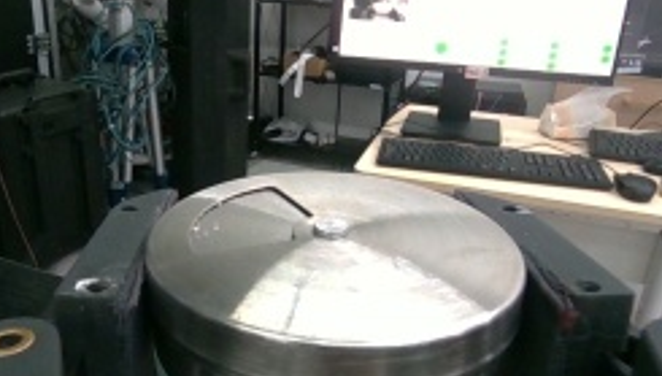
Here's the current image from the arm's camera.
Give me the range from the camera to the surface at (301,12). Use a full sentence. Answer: The scene depth at the surface at (301,12) is 10.3 feet.
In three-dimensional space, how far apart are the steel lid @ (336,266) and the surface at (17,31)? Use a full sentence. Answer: The direct distance between the steel lid @ (336,266) and the surface at (17,31) works out to 7.8 feet.
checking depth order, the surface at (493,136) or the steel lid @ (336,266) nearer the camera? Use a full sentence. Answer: In the depth comparison of the surface at (493,136) and the steel lid @ (336,266), the closer one is the steel lid @ (336,266).
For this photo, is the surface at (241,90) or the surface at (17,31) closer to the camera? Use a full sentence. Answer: Comparing the surface at (241,90) with the surface at (17,31), the nearer to the camera is the surface at (17,31).
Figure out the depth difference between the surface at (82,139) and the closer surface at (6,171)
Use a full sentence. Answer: Measured from the camera, the surface at (82,139) sits behind the surface at (6,171) by 0.9 feet.
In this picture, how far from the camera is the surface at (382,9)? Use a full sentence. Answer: The range from the camera to the surface at (382,9) is 4.4 feet.
